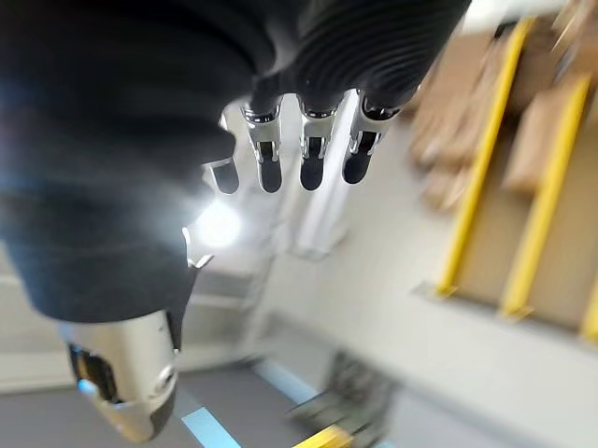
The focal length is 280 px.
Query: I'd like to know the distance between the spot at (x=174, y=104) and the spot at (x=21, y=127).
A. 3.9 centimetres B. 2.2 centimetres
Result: B. 2.2 centimetres
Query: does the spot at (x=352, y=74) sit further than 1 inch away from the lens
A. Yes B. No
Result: A. Yes
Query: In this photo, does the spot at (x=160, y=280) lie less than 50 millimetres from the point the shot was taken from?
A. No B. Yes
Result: A. No
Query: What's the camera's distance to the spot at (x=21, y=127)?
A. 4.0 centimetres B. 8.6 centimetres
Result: A. 4.0 centimetres
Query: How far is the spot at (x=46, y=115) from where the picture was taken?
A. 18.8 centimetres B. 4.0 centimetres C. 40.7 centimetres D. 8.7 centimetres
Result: B. 4.0 centimetres
